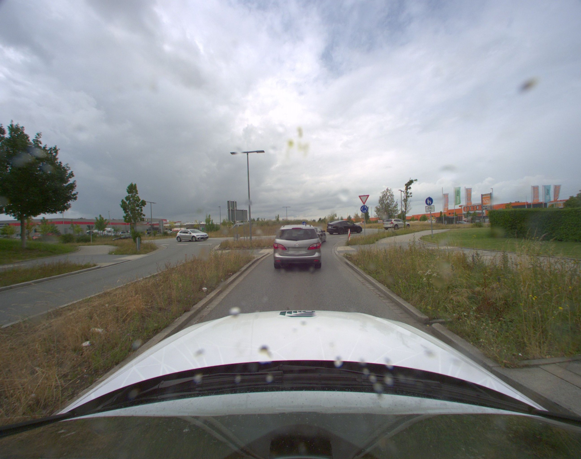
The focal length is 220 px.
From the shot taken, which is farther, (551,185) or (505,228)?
(551,185)

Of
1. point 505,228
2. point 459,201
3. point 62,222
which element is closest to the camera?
point 505,228

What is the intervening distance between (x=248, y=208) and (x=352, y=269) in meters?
10.6

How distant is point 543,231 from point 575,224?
4.62 feet

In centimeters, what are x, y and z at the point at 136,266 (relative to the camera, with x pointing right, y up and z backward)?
(-742, -176, -1022)

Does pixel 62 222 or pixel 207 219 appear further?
pixel 62 222

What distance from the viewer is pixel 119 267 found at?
10.2 m

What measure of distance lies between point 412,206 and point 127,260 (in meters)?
26.6

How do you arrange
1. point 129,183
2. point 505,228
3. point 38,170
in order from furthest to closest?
1. point 129,183
2. point 38,170
3. point 505,228

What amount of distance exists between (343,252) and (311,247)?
14.9 feet

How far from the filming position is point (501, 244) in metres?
10.0

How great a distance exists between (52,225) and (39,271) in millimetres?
86936

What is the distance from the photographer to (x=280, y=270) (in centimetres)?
748

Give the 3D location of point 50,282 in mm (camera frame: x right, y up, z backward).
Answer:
(-8584, -1883, -7654)

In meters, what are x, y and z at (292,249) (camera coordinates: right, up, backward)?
(-0.08, -0.72, -7.56)

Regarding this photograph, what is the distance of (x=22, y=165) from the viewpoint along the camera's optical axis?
13.1 meters

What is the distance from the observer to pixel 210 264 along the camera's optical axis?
619cm

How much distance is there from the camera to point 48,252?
1539 centimetres

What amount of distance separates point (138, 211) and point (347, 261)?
22891mm

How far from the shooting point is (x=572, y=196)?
3339 cm

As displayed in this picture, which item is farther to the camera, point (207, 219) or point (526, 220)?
point (207, 219)

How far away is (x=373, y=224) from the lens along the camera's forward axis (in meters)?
53.6

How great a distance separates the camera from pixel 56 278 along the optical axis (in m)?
8.24
